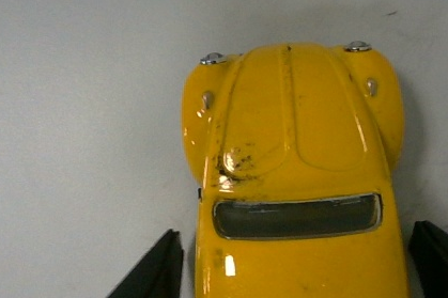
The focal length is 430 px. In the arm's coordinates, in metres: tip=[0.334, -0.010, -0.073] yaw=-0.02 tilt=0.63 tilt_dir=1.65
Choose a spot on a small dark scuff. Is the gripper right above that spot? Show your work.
Small dark scuff: at (238, 161)
Going straight down, the gripper lands at: (277, 236)
Offset right in the picture ≈ -0.007 m
Offset up in the picture ≈ 0.017 m
Picture right, in the arm's axes = (cos(yaw), sin(yaw)) = (cos(-0.02), sin(-0.02)) = (1.000, -0.020)
Picture up, in the arm's axes = (-sin(yaw), cos(yaw)) = (0.020, 1.000)
Move = offset right · picture right + offset up · picture up = -0.007 · (1.000, -0.020) + 0.017 · (0.020, 1.000) = (-0.007, 0.017) m
Target = tip + move = (0.334, -0.010) + (-0.007, 0.017) = (0.327, 0.007) m
Distance to move = √((-0.007)² + 0.017²) = 0.018 m
Lined up (within 0.02 m)? 0.018 < 0.02, so yes
